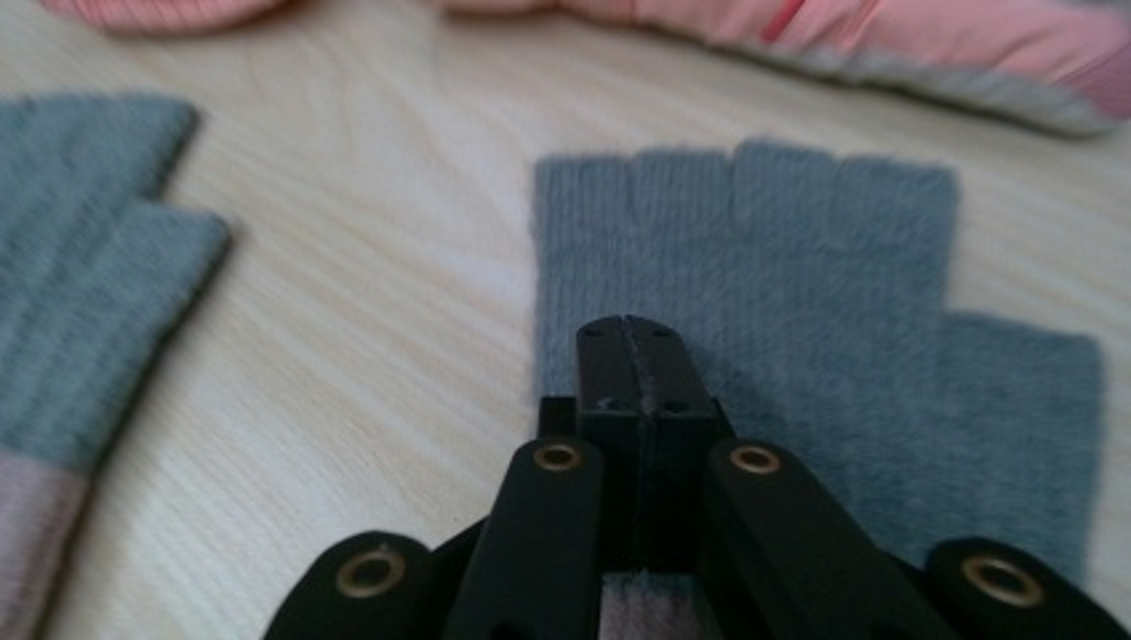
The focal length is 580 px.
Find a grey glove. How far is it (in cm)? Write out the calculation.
Pixel: (801, 268)
Edge pixels: (540, 312), (1103, 386)
Apparent size = sqrt((1103 - 540)^2 + (386 - 312)^2) = 568 px
Physical size ≈ 11.5 cm
Distance from the camera = focal length * physical size / apparent size = 580 * 11.5 / 568 = 11.7 cm
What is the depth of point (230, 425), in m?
0.132
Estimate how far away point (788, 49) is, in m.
0.141
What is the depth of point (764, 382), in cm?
10.0
